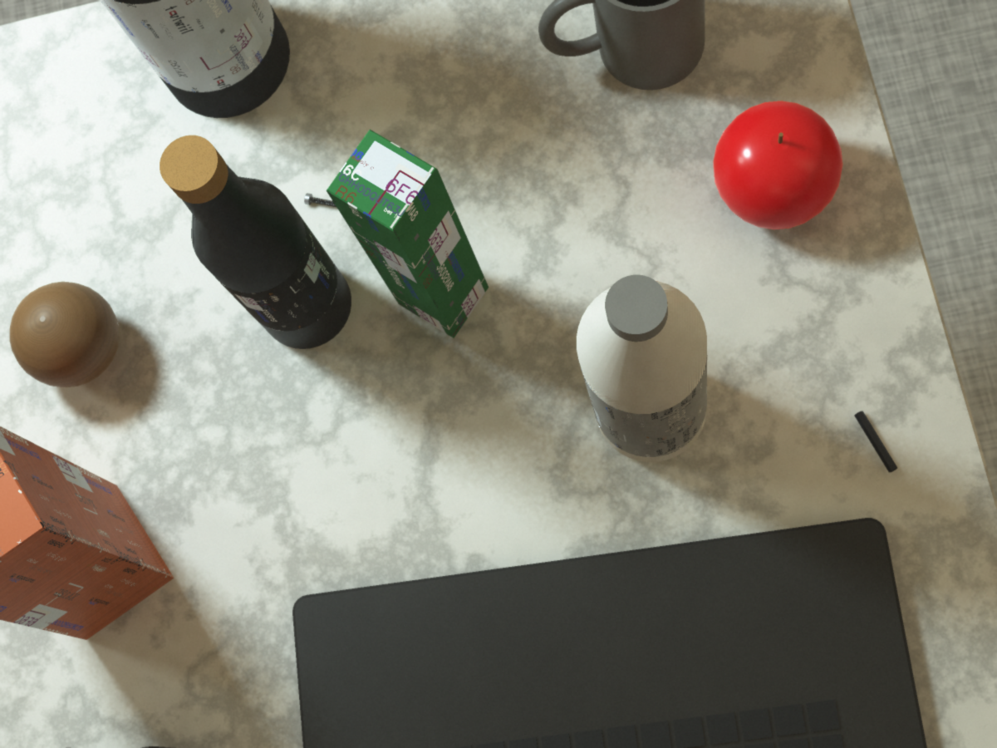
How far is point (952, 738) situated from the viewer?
851 millimetres

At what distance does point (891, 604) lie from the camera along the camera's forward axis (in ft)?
2.830

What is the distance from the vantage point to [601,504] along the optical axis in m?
0.912

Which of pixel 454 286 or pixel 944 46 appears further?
pixel 944 46

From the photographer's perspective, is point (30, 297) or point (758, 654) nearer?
point (758, 654)

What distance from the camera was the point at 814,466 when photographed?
2.956 ft

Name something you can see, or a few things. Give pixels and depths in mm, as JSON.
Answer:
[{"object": "mug", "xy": [636, 38], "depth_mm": 912}]

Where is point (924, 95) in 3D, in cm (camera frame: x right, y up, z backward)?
(53.5, 35.0, -189.4)

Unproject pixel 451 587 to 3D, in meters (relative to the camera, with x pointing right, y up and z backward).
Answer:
(-0.028, -0.127, -0.899)

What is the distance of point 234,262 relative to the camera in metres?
0.818

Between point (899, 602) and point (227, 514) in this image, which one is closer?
point (899, 602)

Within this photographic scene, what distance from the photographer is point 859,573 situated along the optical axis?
2.853ft

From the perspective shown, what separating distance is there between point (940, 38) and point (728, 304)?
1.129m

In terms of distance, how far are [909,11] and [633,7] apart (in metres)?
1.164

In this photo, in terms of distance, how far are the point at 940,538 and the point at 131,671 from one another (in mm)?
491

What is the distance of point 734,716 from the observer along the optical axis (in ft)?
2.812

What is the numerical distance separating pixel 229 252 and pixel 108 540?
0.588 ft

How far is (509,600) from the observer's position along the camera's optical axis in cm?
89.2
